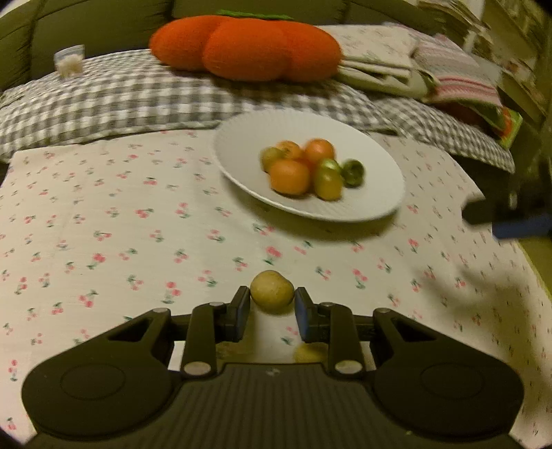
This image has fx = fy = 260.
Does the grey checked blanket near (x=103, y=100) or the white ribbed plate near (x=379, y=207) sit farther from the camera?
The grey checked blanket is the farther one.

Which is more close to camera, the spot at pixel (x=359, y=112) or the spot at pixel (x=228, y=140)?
The spot at pixel (x=228, y=140), by the look of it.

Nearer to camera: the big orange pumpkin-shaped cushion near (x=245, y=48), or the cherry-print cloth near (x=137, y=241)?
The cherry-print cloth is closer to the camera.

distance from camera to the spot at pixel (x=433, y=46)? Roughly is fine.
The camera is 0.49 m from the spot at pixel (x=433, y=46).

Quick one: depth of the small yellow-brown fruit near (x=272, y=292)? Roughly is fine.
The depth is 0.15 m.

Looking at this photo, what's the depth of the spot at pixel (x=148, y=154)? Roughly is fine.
Close to 0.29 m.

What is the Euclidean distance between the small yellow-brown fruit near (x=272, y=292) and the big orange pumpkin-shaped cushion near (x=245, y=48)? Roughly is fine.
Just about 0.33 m.

